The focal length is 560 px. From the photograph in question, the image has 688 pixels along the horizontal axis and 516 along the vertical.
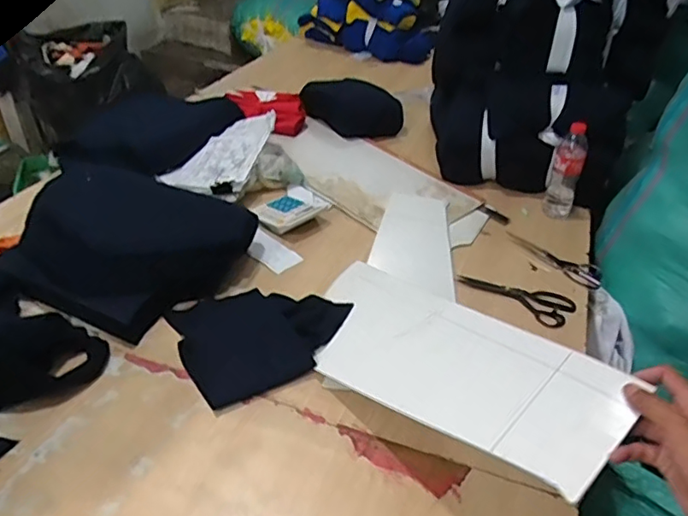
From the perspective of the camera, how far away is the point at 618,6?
1350 millimetres

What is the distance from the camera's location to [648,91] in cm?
158.6

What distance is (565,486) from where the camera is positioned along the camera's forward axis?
53.0 cm

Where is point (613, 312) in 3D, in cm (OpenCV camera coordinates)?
(54.0, 10.9, 108.5)

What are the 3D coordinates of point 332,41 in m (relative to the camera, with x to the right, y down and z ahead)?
(-0.044, -0.874, 2.247)

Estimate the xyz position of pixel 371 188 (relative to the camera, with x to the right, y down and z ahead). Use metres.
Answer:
(0.073, -0.183, 1.459)

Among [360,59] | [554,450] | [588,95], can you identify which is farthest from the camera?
[360,59]

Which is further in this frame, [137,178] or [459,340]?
[137,178]

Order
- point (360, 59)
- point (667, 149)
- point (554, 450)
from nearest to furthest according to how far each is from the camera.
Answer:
point (554, 450) → point (667, 149) → point (360, 59)

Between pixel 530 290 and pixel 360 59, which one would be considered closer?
pixel 530 290

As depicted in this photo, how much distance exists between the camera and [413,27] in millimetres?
2166

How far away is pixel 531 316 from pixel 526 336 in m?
0.33

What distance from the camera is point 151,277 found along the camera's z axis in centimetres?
99.9

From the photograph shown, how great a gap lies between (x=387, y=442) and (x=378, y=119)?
1.10m

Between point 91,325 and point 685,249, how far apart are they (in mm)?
1077

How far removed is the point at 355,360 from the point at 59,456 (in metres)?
0.41

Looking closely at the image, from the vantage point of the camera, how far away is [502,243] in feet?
3.87

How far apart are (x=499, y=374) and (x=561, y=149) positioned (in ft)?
2.46

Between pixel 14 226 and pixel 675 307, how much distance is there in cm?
129.0

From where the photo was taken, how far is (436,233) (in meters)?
1.20

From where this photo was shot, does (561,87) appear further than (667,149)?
Yes

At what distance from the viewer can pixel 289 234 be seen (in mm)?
1180

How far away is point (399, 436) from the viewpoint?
78.5 cm
